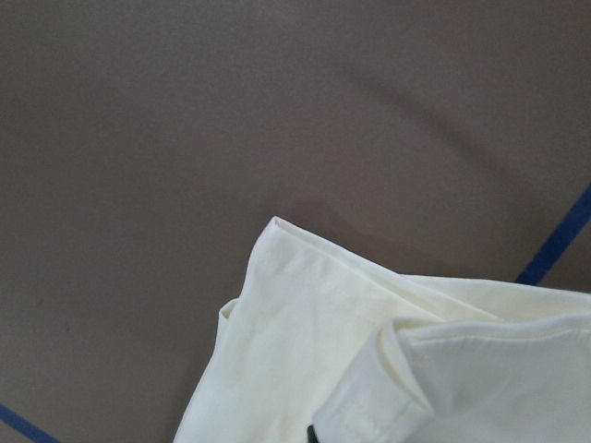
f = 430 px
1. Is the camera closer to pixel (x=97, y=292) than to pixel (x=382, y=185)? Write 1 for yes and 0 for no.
0
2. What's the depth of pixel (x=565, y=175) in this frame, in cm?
19.4cm
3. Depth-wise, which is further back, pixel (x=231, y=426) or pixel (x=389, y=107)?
pixel (x=231, y=426)
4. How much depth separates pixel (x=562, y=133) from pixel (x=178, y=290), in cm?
3.9cm
